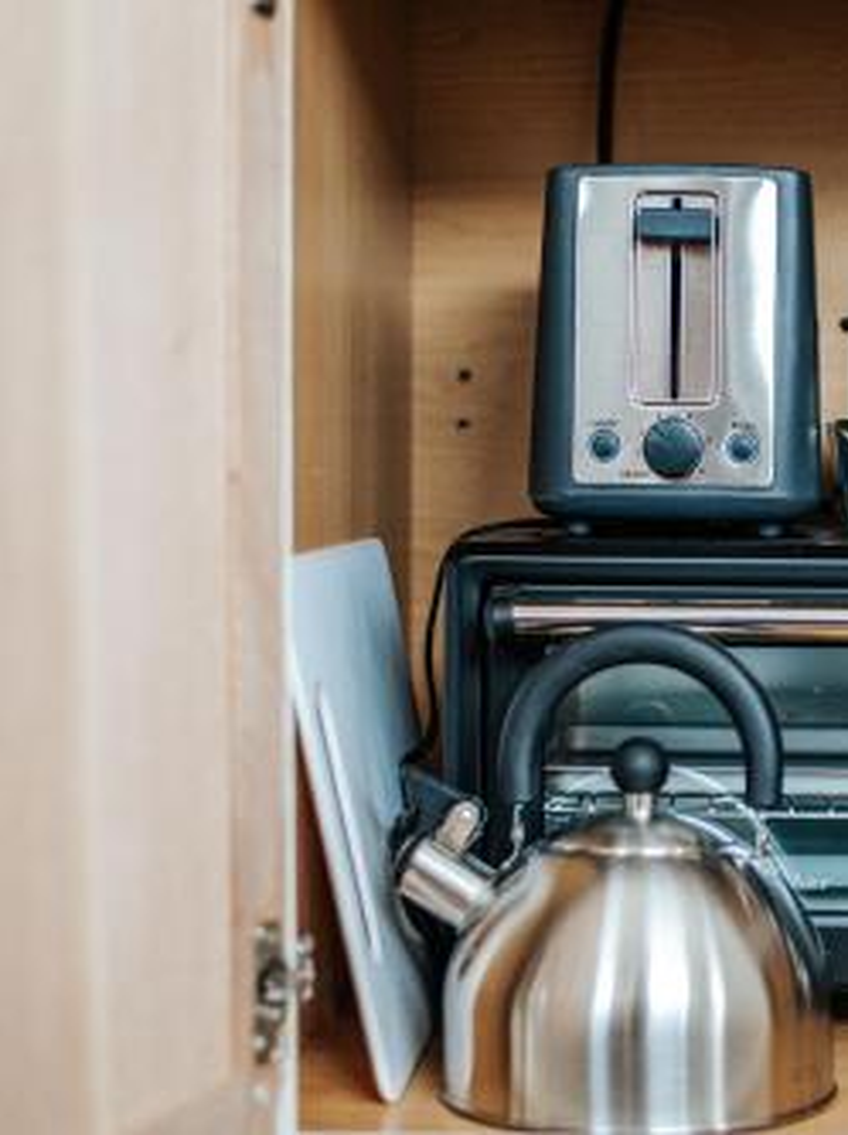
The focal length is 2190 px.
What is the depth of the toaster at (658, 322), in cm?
122.9
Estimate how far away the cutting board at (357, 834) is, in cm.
108.7
